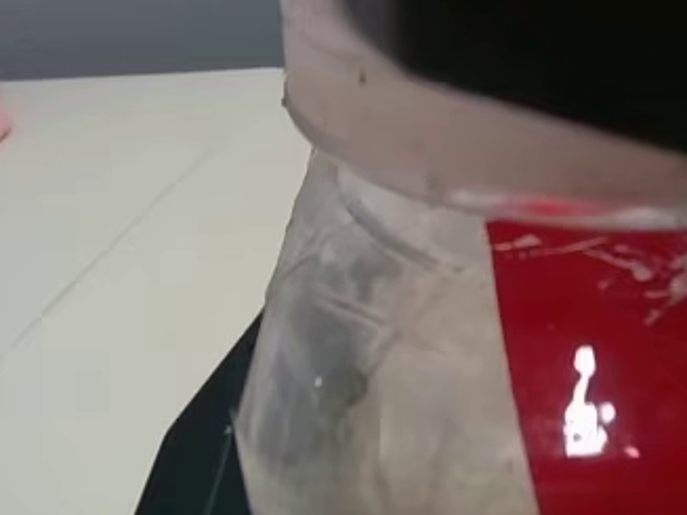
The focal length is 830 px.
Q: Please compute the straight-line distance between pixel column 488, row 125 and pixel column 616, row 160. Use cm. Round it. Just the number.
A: 1
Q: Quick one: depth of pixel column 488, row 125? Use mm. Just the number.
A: 63
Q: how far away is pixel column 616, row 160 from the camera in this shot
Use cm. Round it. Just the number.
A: 6
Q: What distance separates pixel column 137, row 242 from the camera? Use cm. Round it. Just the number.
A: 40
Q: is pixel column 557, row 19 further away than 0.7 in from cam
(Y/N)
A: Y.
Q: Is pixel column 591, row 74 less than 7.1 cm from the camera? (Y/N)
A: Y.
